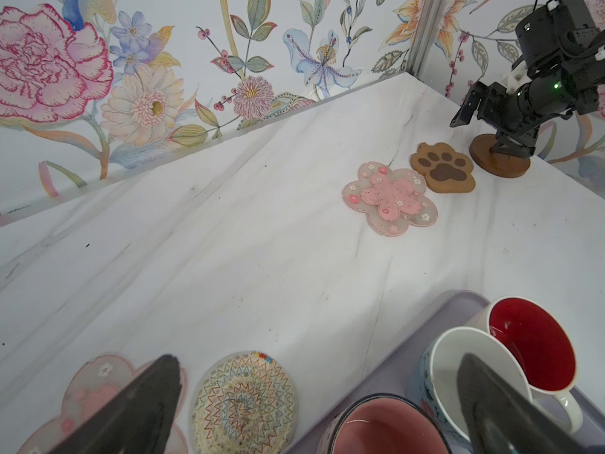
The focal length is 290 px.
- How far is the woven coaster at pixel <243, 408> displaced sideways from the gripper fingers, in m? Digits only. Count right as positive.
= -0.075
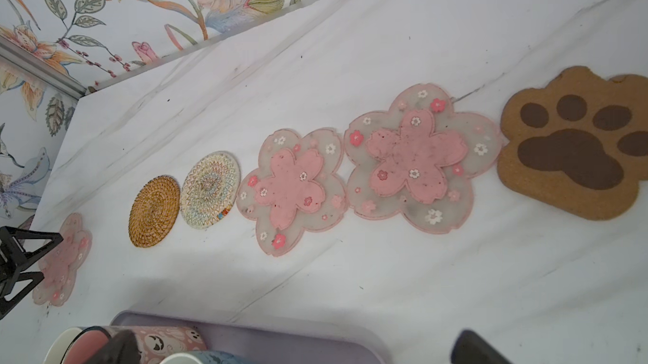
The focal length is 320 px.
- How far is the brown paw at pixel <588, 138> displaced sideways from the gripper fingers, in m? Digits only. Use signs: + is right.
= +0.245
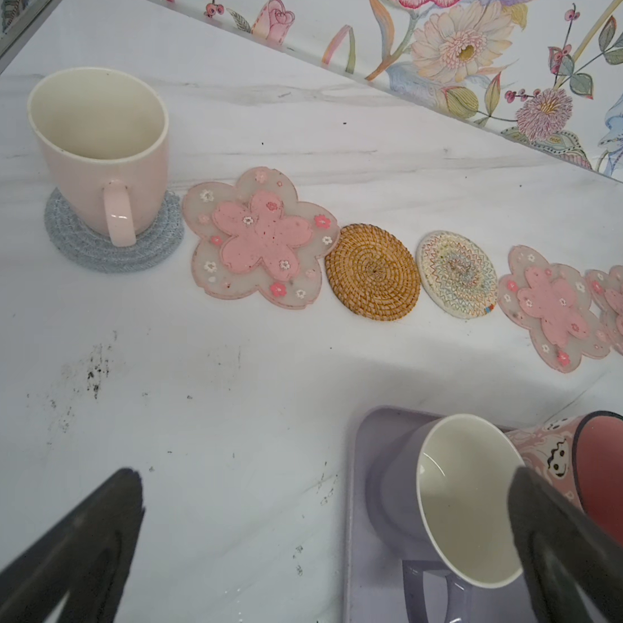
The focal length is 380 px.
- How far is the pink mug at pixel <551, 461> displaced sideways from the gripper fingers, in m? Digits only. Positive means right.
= +0.144
